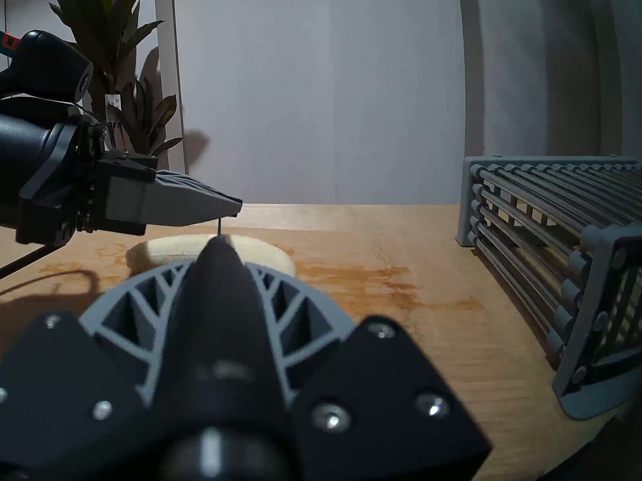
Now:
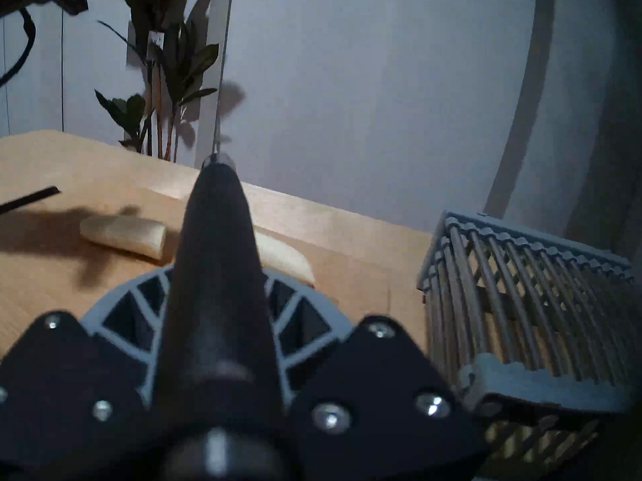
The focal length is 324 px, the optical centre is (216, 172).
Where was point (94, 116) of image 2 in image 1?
hidden
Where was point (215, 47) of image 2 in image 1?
[172, 98]
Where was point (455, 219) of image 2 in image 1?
[479, 165]
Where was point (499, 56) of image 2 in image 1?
[437, 47]
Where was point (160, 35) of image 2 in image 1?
[116, 97]
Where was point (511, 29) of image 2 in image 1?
[442, 20]
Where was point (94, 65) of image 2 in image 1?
hidden
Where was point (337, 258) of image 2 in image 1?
[381, 237]
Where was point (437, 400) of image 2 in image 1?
on the gripper
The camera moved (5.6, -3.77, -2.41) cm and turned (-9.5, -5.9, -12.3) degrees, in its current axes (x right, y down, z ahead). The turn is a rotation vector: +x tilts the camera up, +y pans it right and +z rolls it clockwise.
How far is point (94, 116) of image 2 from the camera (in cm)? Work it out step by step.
Match in image 1: hidden, so can't triangulate
Depth ≈ 222.0 cm
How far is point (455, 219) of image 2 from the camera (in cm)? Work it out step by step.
Match in image 1: (479, 165)
Lens distortion: too large to triangulate
Depth ≈ 27.1 cm
